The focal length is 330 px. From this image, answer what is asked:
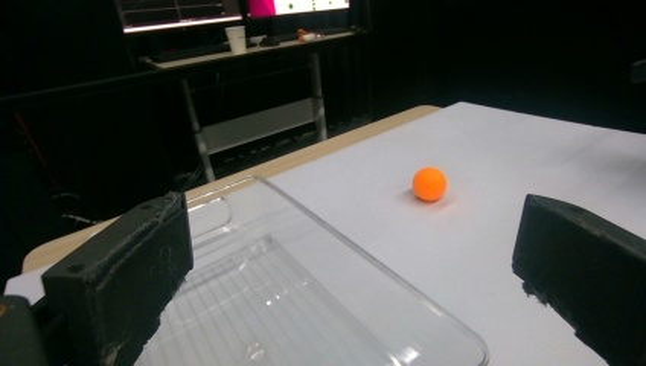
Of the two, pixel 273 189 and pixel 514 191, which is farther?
pixel 514 191

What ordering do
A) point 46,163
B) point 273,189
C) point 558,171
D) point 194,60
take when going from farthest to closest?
point 46,163
point 194,60
point 558,171
point 273,189

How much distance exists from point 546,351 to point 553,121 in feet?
1.621

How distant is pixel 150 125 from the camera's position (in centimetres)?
133.8

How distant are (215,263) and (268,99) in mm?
1779

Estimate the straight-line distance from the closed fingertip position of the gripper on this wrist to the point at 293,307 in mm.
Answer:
201

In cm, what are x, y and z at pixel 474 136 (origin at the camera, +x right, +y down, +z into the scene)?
(26.0, -8.0, 56.6)

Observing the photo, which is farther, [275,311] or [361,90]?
[361,90]

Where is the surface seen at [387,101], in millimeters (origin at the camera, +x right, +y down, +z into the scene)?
(319, -404, 1632)

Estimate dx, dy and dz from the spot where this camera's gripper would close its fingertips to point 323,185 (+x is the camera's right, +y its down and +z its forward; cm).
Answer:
(-0.9, -0.5, 35.7)

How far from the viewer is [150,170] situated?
1406mm

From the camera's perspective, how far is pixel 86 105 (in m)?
1.222

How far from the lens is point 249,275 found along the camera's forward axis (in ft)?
1.065

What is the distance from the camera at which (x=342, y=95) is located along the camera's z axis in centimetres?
251.2

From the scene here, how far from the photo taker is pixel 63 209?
1.364m

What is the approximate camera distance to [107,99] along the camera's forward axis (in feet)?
4.064

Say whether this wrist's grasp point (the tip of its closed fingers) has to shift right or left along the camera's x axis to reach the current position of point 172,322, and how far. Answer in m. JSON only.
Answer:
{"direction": "left", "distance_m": 0.140}

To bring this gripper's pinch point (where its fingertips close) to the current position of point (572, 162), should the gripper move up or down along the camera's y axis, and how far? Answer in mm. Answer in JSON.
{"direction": "up", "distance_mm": 37}

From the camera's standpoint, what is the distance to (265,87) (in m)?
1.938

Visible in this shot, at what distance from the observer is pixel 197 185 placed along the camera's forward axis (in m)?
1.872

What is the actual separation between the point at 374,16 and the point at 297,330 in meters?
1.616

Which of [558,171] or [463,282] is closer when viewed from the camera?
[463,282]

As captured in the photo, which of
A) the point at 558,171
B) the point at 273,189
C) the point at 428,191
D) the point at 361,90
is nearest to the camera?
the point at 273,189

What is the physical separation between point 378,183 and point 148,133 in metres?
1.203

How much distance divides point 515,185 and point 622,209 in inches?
4.17

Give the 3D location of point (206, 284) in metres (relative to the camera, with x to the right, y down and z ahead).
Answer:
(-0.113, 0.098, 0.320)

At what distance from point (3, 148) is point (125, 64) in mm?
454
